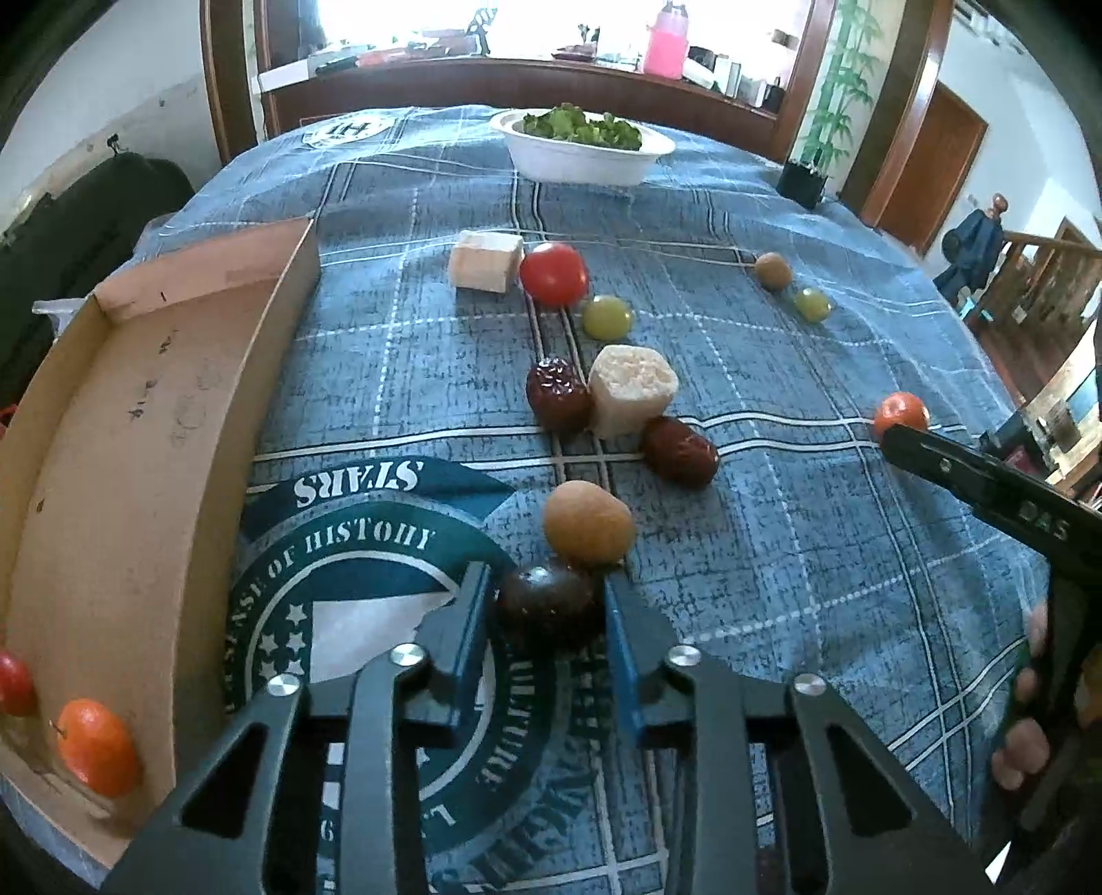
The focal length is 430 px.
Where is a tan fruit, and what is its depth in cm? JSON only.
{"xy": [587, 527], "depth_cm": 11.8}
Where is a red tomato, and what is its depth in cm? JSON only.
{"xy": [552, 271], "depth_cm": 18.0}
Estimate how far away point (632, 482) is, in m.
0.15
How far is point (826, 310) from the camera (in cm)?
21.8
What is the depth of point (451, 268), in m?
0.18
